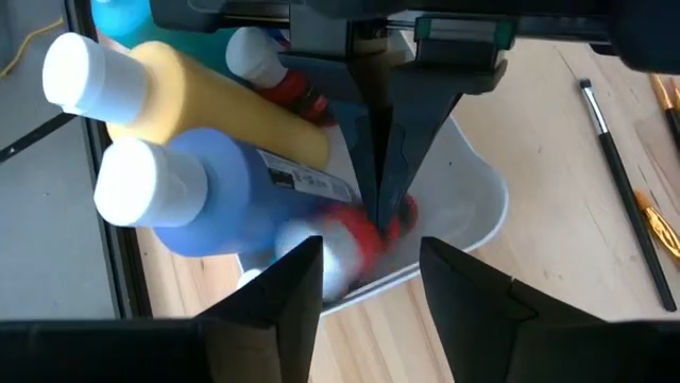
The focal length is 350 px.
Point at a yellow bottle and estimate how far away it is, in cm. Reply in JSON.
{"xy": [147, 90], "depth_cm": 13.4}
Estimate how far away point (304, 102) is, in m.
0.213
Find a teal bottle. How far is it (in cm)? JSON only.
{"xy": [123, 19], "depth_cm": 13.8}
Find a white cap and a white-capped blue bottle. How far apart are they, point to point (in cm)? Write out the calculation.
White cap: at (92, 76), depth ≈ 11.5 cm
White-capped blue bottle: at (206, 189), depth ≈ 12.0 cm
Offset across the image ≈ 5.3 cm
Depth offset = 12.0 - 11.5 = 0.5 cm
Total distance = √(offset across the image² + depth offset²) = √(5.3² + 0.5²) = 5.3 cm
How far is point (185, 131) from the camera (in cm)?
13.2
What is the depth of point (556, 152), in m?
0.215
